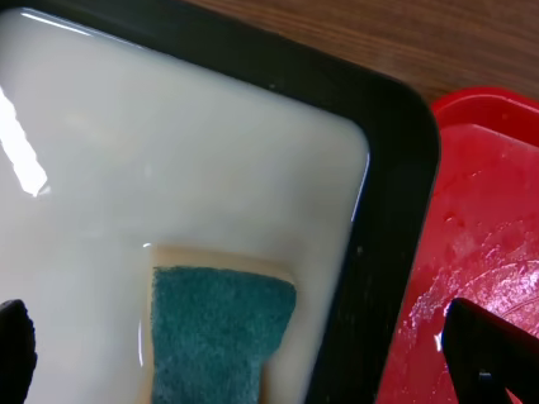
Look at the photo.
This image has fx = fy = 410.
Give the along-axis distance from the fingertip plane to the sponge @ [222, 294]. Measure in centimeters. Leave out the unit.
4
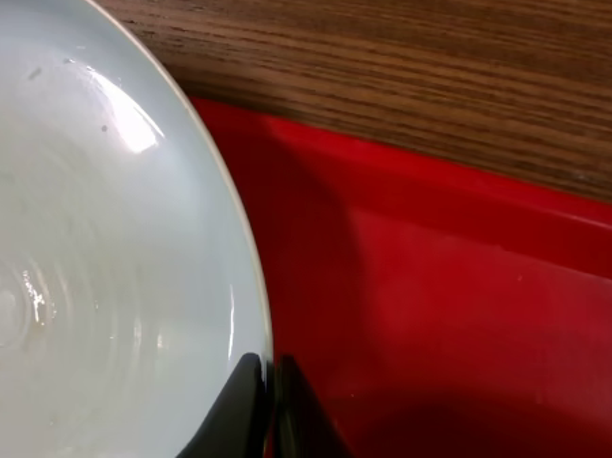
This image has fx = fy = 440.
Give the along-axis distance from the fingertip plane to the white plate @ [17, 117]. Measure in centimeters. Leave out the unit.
4
